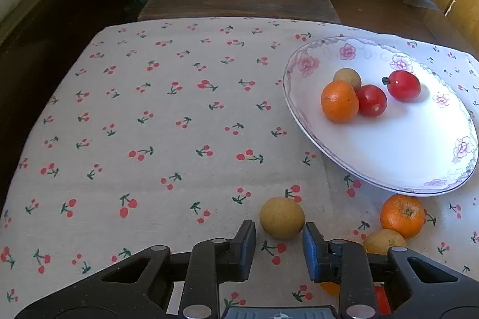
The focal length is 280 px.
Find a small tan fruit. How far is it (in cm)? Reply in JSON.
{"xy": [282, 217], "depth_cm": 15.5}
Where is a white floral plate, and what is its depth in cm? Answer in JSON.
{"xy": [418, 148], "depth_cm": 23.0}
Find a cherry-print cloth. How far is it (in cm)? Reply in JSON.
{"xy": [169, 133], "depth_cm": 20.4}
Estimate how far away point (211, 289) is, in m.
0.071
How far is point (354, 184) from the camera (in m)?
0.207
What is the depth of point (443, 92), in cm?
25.1
